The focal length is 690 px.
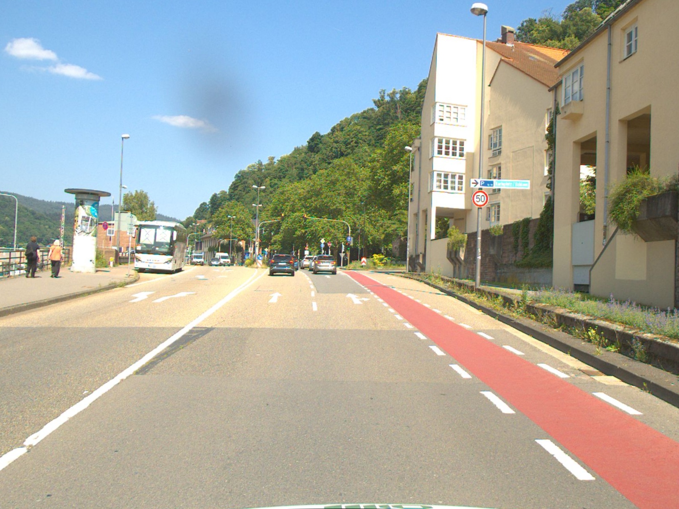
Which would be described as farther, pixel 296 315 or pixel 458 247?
pixel 458 247

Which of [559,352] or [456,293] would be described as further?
[456,293]

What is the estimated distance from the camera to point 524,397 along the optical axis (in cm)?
746

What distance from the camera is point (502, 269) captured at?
36.5 m

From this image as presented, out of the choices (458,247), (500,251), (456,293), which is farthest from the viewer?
(458,247)

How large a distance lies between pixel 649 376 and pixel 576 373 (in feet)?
3.82

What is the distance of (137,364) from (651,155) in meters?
17.8

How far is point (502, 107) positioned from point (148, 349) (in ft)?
147

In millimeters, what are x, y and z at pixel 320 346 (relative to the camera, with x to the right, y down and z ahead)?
(-321, 1462, 11454)

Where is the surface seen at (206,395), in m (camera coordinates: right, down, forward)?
(-1.44, 1.45, 7.38)

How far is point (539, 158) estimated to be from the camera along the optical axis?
46.4 meters

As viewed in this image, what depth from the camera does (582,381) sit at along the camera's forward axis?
8288mm

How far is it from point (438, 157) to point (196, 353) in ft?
155

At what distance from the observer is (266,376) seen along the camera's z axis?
338 inches

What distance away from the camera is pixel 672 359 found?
330 inches

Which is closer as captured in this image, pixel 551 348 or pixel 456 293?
pixel 551 348

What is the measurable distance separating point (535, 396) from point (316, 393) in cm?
239

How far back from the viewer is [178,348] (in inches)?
431

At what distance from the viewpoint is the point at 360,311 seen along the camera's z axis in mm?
18151

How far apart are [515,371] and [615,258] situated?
46.2 ft

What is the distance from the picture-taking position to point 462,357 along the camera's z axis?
10.4 m

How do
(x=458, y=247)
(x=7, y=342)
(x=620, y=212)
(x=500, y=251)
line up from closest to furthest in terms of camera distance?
(x=7, y=342) < (x=620, y=212) < (x=500, y=251) < (x=458, y=247)

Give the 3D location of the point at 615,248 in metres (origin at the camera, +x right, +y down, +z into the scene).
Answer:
(8.71, -0.17, 21.59)
